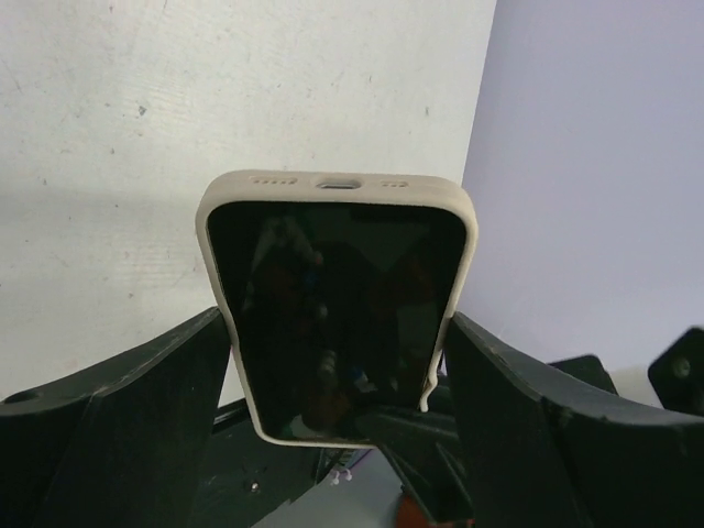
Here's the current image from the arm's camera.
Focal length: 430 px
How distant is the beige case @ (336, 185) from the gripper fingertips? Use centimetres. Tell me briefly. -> Roughly 5.3 cm.
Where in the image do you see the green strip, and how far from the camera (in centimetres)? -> This image doesn't seem to have a green strip in it.
